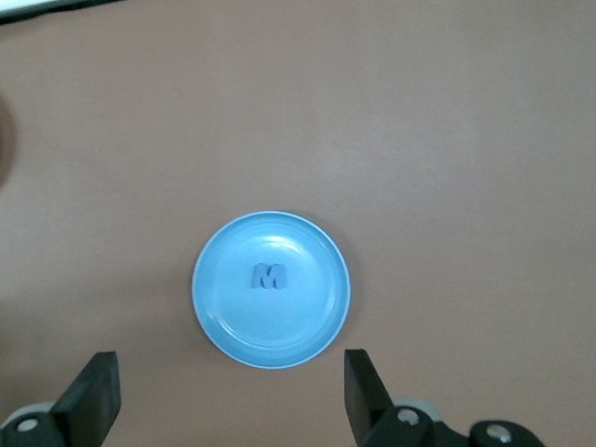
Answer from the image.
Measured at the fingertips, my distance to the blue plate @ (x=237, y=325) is 41.3 centimetres.
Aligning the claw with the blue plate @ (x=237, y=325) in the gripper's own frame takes 1.6 centimetres to the left and 14.6 centimetres down.
